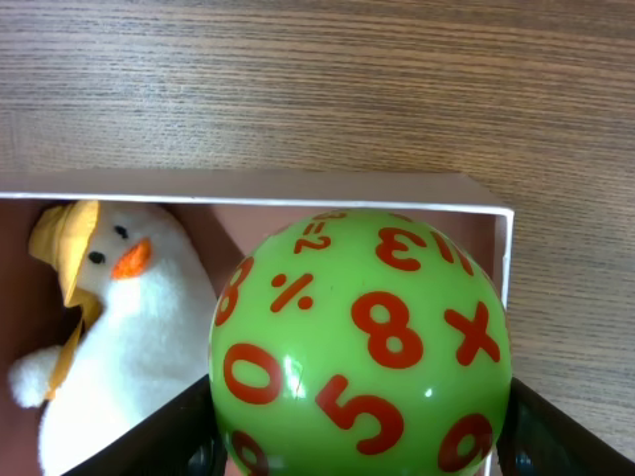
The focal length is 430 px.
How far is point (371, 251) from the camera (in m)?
0.079
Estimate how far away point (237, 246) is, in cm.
21.8
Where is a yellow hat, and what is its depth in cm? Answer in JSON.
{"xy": [62, 232], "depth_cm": 17.1}
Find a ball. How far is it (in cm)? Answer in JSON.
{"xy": [360, 357], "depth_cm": 6.9}
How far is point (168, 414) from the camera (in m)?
0.072
